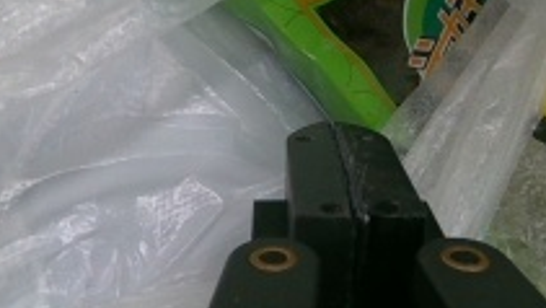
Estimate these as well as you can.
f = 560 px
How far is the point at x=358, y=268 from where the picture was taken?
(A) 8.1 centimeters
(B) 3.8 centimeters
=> A
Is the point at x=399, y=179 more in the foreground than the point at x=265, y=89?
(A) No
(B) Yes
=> B
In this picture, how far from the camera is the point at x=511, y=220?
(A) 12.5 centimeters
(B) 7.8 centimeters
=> A
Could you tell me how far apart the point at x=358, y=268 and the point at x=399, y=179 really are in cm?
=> 1.7 centimeters
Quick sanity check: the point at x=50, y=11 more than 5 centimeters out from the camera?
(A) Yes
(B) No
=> A
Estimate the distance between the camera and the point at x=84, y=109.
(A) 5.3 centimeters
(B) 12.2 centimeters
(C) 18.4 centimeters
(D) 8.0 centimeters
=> B
